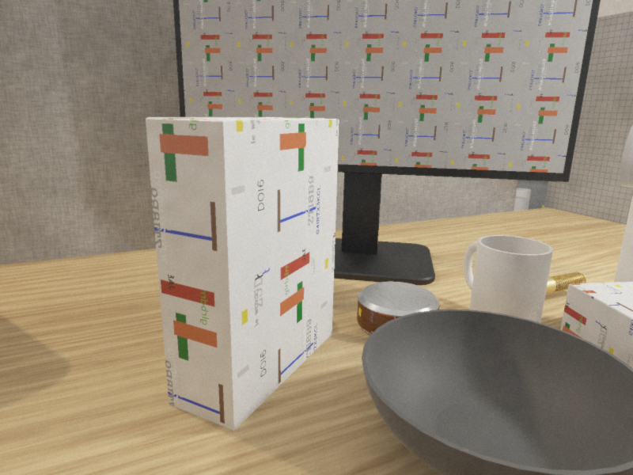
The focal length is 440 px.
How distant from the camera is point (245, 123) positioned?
27.7 cm

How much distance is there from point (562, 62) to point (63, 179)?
0.769m

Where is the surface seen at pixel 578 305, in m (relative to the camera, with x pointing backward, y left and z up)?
(-0.392, -0.231, -0.060)

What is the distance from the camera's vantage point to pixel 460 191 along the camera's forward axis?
1.132 meters

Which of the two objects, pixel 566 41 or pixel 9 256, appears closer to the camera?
pixel 566 41

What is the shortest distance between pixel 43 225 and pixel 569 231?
38.29 inches

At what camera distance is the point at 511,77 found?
0.577 m

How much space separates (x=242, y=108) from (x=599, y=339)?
52.0 centimetres

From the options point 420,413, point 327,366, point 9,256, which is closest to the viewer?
point 420,413

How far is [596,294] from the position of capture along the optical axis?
37.9 cm

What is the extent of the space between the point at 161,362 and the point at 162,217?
0.166 meters

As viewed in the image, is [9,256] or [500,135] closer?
[500,135]

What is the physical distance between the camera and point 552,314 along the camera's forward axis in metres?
0.512

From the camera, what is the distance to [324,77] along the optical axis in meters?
0.618

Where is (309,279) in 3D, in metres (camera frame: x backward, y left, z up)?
(-0.390, 0.006, -0.036)

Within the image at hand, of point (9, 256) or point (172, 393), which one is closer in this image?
point (172, 393)

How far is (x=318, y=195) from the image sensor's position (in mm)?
382

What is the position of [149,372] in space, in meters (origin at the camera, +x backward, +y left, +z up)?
(-0.384, 0.144, -0.117)

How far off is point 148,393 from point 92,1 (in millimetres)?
643

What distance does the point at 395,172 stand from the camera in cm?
63.6

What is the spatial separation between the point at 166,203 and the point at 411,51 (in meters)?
0.434

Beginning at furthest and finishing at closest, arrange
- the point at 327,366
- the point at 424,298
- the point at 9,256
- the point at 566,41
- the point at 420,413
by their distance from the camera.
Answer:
1. the point at 9,256
2. the point at 566,41
3. the point at 424,298
4. the point at 327,366
5. the point at 420,413

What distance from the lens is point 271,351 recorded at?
0.348m
